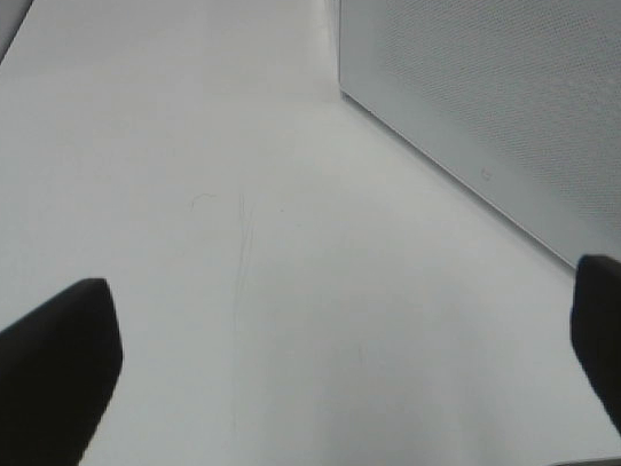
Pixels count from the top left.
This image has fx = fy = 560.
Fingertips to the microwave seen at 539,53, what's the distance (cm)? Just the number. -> 27.7
